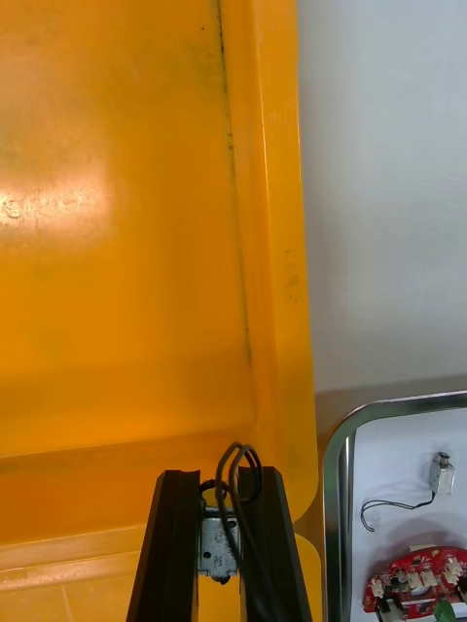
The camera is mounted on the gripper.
### What's the range from the camera to the spot at pixel (x=23, y=189)? No need to be exact.
8 inches

### What's the distance from my viewpoint to the spot at pixel (x=233, y=62)? No need to be exact.
7 inches

### Depth of the spot at pixel (x=70, y=410) from the viewer? No need to be exact.
9 inches

### How far into the scene is the spot at pixel (x=380, y=286), counting from the camera? No need to be exact.
9 inches

### depth of the spot at pixel (x=313, y=198)
No need to be exact.
9 inches

### the depth at the spot at pixel (x=418, y=54)? No need to be exact.
8 inches

